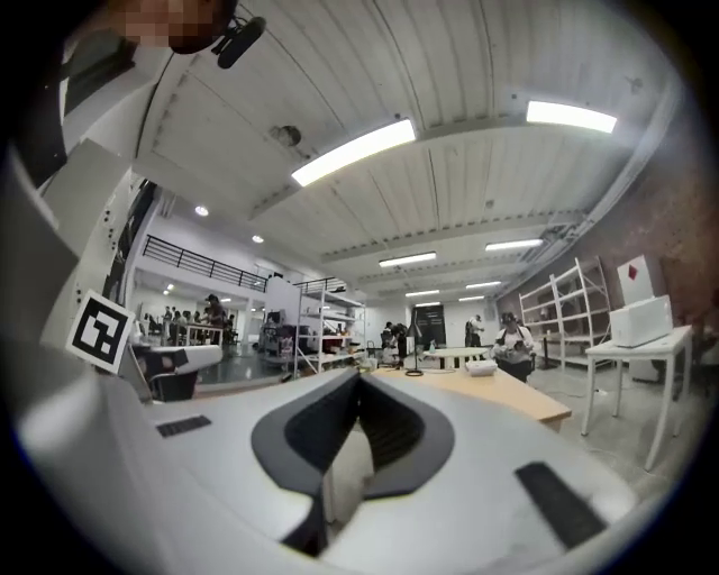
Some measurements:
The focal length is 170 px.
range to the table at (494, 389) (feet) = 2.2
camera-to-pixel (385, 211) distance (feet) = 8.6
